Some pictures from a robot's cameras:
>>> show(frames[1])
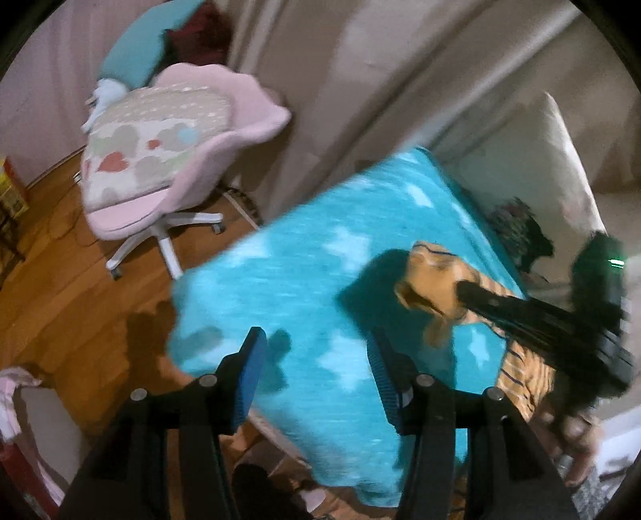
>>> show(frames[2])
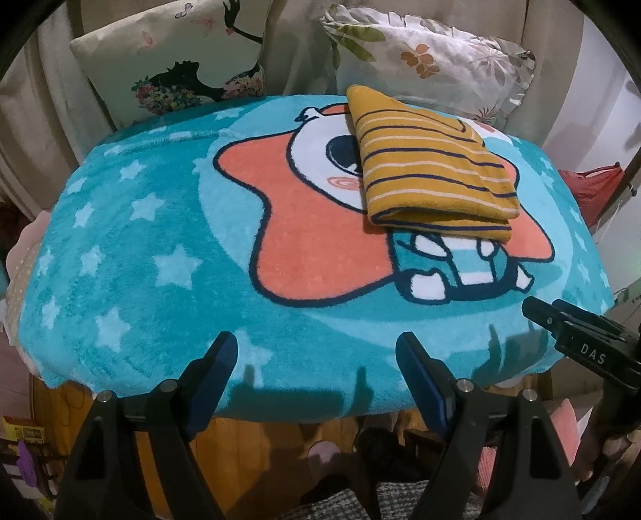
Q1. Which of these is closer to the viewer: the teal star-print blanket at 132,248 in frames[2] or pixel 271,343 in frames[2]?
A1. pixel 271,343 in frames[2]

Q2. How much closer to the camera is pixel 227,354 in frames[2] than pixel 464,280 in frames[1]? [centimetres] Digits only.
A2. 8.8

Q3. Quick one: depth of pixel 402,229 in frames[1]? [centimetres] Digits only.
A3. 30.0

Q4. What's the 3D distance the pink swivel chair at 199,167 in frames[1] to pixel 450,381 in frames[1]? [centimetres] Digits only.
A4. 57.1

